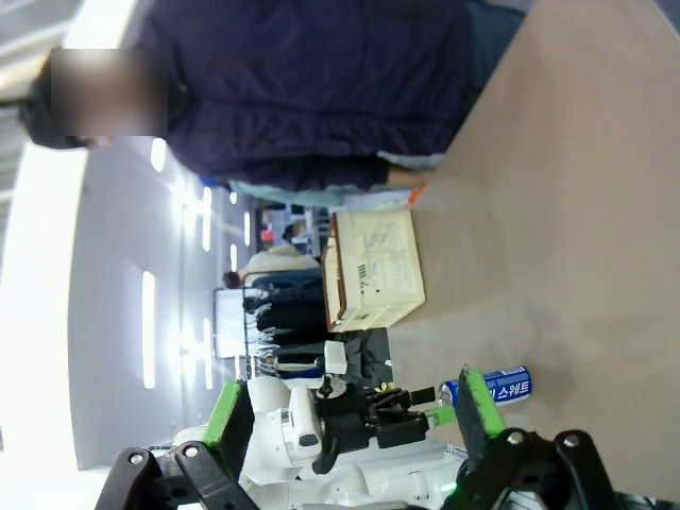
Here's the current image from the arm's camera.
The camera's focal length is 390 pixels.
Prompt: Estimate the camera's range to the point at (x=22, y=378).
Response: 1.62 m

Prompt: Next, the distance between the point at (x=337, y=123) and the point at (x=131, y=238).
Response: 2.49 m

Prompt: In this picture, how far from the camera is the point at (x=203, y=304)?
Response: 3.38 m

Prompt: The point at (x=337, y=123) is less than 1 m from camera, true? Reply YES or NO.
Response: YES

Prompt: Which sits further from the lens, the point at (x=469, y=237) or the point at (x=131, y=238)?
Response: the point at (x=131, y=238)

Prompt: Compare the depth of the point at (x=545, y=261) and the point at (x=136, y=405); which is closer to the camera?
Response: the point at (x=545, y=261)

